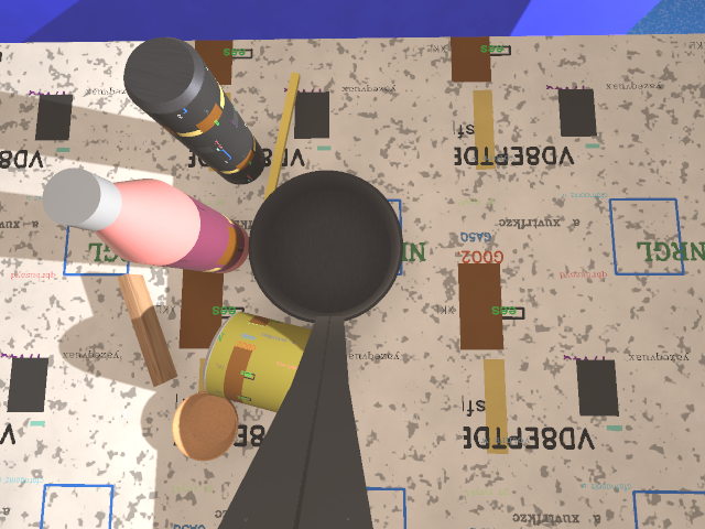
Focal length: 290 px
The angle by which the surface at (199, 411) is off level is 0°.
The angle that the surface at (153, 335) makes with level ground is 89°.
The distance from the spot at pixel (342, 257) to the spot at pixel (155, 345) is 20.5cm.
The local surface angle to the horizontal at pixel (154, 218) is 63°.
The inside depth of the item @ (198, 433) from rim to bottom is 1.3cm.
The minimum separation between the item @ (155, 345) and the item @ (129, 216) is 6.1cm.
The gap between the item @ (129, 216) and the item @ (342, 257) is 1.3cm.
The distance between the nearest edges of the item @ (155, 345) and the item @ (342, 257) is 12.3cm.
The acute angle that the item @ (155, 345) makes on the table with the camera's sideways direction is 67°.
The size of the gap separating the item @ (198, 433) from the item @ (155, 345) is 2.5cm.
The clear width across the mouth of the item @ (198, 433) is 6.1cm.
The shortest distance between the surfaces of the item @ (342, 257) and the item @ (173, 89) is 3.9cm.
